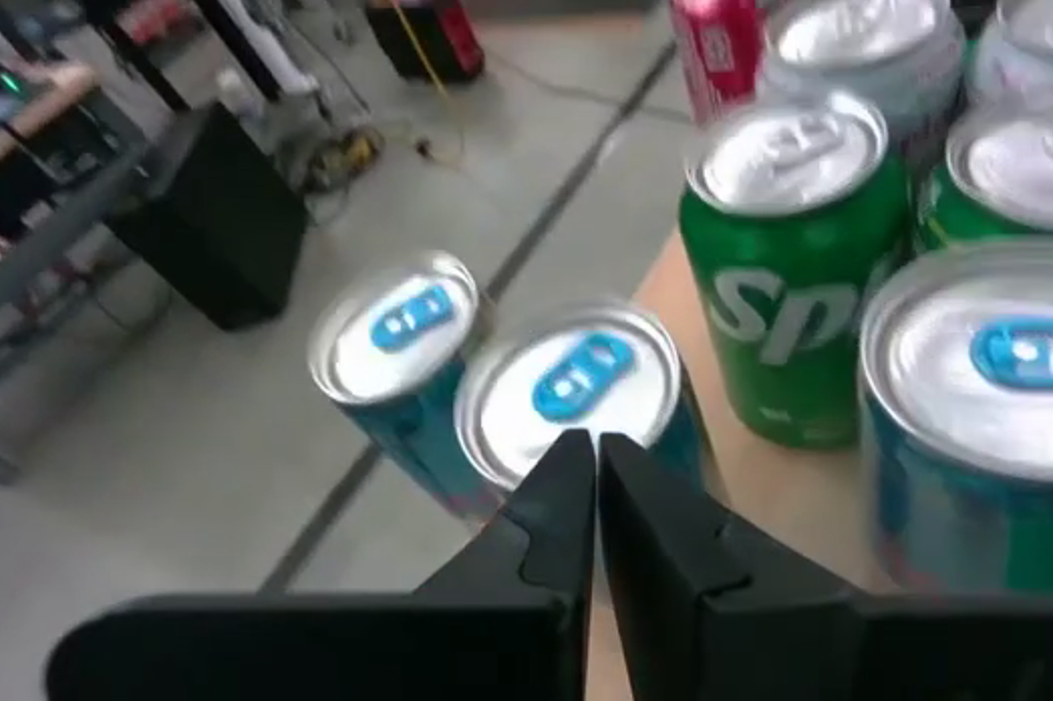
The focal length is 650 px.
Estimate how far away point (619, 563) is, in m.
0.087
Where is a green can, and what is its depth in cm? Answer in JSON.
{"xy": [796, 198], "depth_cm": 16.6}
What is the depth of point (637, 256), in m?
1.786
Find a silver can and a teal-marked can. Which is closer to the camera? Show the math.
Silver can: pixel (401, 329), depth ≈ 17.5 cm
Teal-marked can: pixel (580, 369), depth ≈ 14.1 cm
Depths: 14.1 < 17.5
Closer: teal-marked can
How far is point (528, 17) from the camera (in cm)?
300.5
